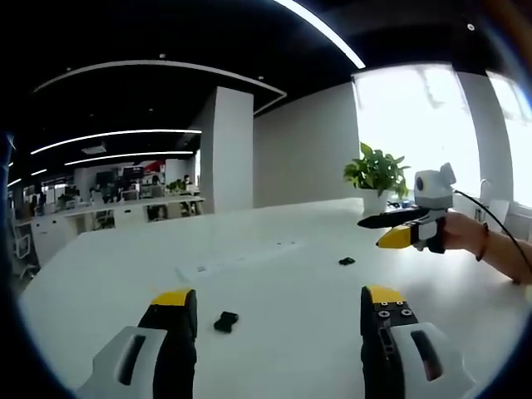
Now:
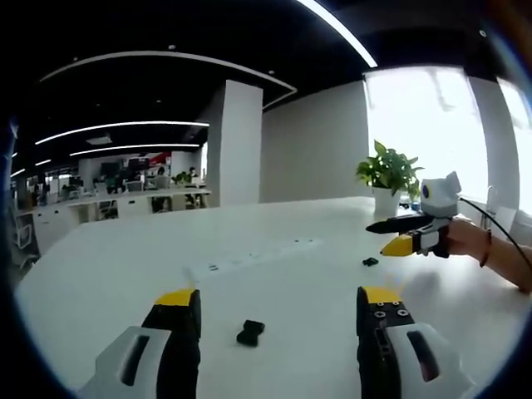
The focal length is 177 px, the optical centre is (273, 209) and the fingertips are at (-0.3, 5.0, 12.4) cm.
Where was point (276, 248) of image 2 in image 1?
[267, 249]
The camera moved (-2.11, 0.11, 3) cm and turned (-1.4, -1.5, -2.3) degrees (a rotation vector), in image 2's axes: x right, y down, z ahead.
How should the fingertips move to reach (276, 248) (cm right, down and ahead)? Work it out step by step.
Match in image 1: (267, 249)
Lens distortion: small
Without the rotation = (267, 249) rotated by (1.4, 1.5, 2.3) degrees = (270, 244)
Parallax in x = 270 - 276 = -6 px, too small to triangulate
Depth ≈ 35.9 cm
Right of the camera ≈ 0.5 cm
Down from the camera ≈ 8.1 cm
From the fingertips = (right, down, depth) - fingertips = (0.5, 8.1, 35.9) - (-0.3, 5.0, 12.4) = (0.8, 3.1, 23.5) cm
Is that point where the fingertips would close? no
